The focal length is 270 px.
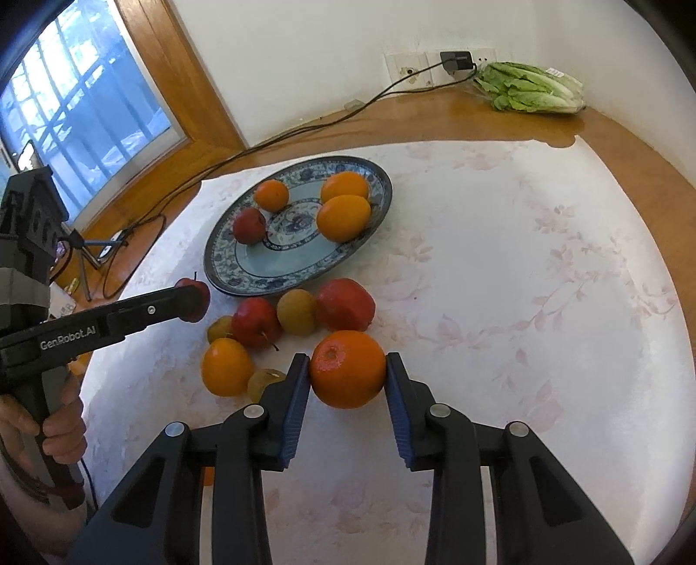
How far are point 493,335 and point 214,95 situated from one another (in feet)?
1.897

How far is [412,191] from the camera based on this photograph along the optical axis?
21.6 centimetres

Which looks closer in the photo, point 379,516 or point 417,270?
point 379,516

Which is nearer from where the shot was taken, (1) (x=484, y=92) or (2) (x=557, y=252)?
(2) (x=557, y=252)

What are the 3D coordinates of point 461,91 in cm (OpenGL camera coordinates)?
(22.6, 39.7, -38.5)

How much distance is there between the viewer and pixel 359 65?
39.1 cm

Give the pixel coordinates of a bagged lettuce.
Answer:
(531, 87)

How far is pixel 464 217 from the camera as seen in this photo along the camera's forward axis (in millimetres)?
183

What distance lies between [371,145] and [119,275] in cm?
47.7

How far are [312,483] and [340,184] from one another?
7.81 inches

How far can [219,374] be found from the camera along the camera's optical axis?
138 mm

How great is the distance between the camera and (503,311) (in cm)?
13.4

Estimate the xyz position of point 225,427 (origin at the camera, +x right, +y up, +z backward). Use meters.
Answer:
(-0.035, -0.040, -0.065)

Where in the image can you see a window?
[78,109]

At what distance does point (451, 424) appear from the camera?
0.222ft

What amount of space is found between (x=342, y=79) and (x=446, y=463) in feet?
1.930

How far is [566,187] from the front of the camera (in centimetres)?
16.6

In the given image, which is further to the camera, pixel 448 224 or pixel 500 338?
pixel 448 224

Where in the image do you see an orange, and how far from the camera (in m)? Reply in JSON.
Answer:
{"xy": [226, 367], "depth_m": 0.141}

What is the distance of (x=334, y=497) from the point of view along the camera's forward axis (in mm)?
105

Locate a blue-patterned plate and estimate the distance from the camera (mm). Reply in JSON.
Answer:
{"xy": [244, 265], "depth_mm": 215}
